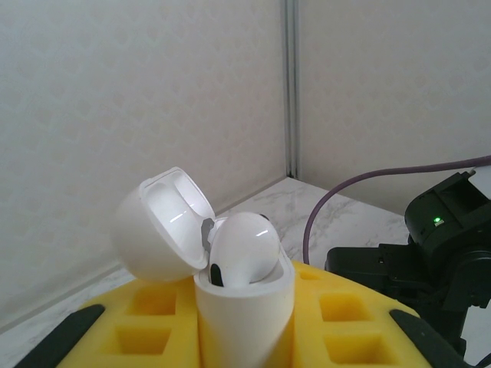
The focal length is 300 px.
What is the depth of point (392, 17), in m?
0.64
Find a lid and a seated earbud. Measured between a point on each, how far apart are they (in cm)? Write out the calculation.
Lid: pixel (156, 235), depth ≈ 5.2 cm
Seated earbud: pixel (244, 253), depth ≈ 6.1 cm
Difference in the image plane ≈ 1.6 cm
Depth difference = 6.1 - 5.2 = 0.9 cm
Distance = sqrt(difference in the image plane^2 + depth difference^2) = sqrt(1.6^2 + 0.9^2) = 1.8 cm
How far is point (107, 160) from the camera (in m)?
0.58
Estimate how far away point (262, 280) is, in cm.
6.2
